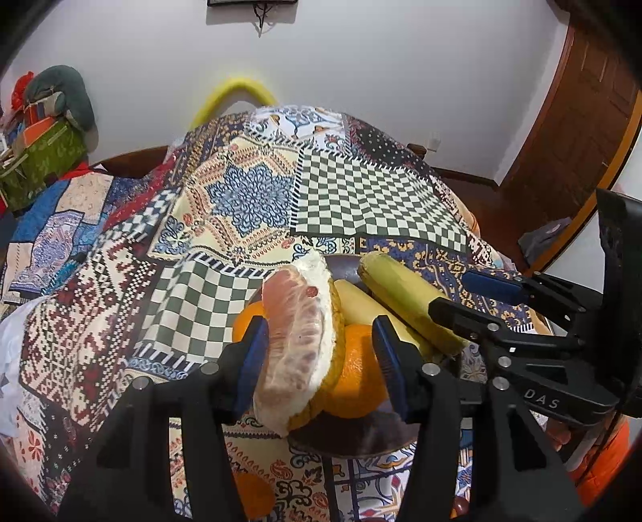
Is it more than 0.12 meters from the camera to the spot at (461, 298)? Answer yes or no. Yes
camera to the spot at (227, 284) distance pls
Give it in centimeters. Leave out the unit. 23.0
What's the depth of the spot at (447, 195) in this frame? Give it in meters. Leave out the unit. 0.463
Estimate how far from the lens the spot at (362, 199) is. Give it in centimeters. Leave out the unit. 35.3
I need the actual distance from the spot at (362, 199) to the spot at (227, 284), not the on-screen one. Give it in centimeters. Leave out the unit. 22.5
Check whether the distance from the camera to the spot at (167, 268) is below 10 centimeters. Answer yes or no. No
